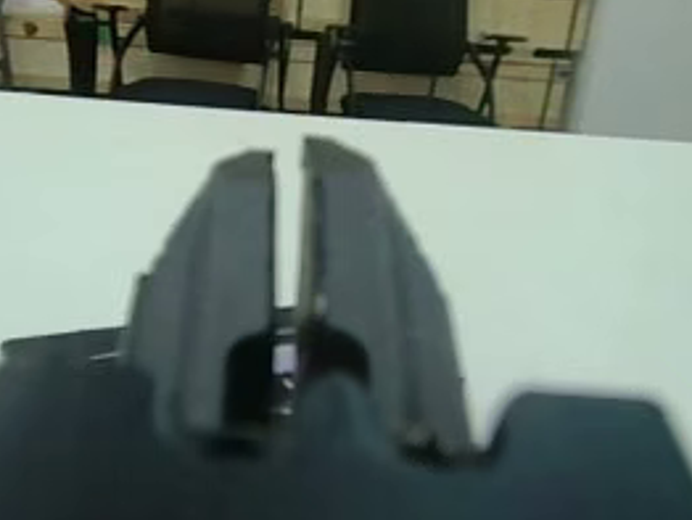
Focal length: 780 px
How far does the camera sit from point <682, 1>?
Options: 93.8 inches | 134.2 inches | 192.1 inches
93.8 inches
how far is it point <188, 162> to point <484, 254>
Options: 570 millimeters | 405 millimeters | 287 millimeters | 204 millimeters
204 millimeters
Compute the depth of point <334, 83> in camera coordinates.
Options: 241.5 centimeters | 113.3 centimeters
241.5 centimeters
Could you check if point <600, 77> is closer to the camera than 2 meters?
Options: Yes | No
No
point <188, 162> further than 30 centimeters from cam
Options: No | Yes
Yes
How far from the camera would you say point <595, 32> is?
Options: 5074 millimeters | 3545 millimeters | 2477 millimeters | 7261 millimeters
2477 millimeters
